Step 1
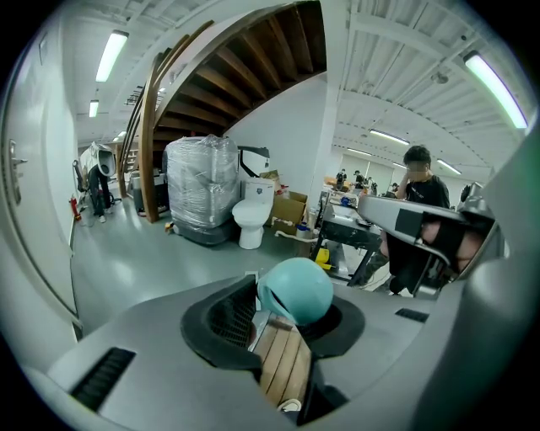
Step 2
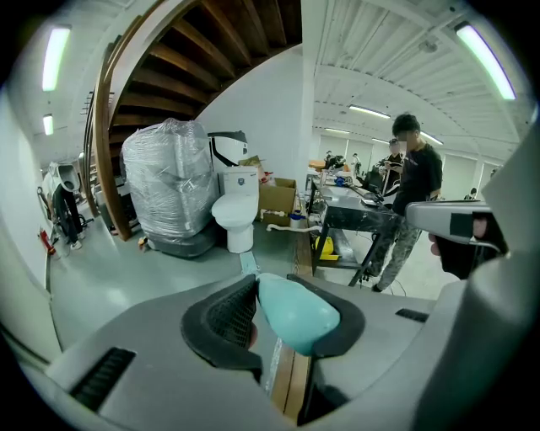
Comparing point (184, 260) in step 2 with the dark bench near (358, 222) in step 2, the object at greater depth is point (184, 260) in step 2.
